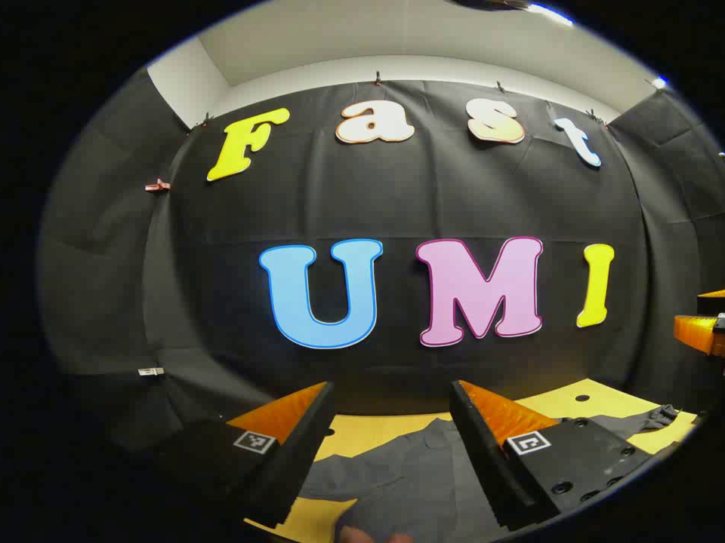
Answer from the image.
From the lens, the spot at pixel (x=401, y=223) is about 60.8 cm away.
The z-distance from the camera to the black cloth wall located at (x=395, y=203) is 61.2 cm.
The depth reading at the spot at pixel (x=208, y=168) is 68.4 cm.
